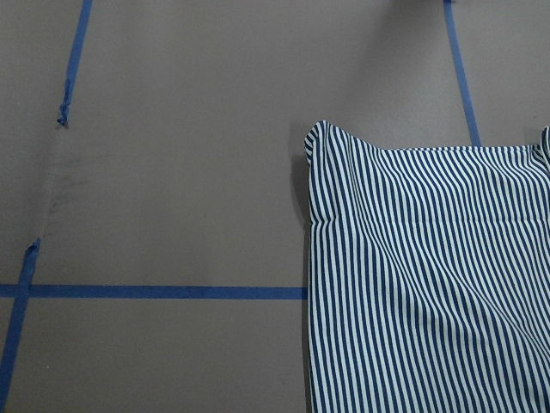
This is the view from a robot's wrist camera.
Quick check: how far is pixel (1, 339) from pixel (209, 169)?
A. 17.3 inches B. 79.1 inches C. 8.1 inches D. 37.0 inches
C
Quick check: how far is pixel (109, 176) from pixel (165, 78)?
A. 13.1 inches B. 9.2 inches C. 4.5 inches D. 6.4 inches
C
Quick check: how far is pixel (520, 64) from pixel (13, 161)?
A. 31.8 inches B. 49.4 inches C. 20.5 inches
C
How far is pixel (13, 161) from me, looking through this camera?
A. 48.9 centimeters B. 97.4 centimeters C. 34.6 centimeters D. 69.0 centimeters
C
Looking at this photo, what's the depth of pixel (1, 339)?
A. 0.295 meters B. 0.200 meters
A
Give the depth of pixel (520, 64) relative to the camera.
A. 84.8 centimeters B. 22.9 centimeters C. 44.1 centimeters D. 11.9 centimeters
C
